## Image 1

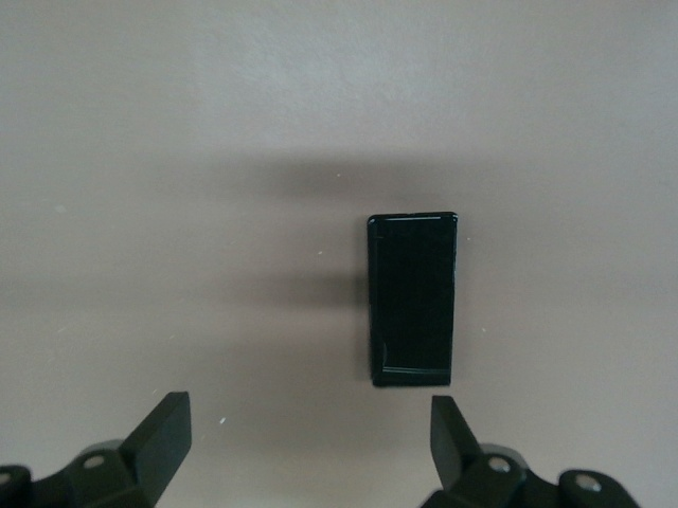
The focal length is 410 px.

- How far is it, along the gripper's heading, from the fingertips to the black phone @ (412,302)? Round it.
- Around 18 cm to go.
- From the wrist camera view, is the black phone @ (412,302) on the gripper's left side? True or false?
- False.
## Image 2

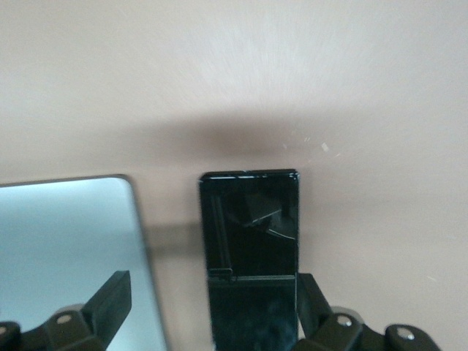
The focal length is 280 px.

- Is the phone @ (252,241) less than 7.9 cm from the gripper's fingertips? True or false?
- True.
